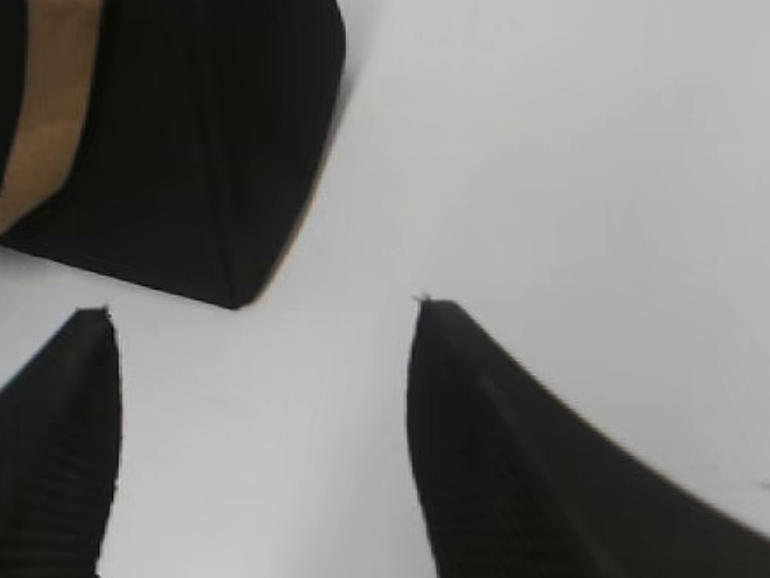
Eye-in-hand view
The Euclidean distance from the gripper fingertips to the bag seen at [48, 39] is 8.9 in.
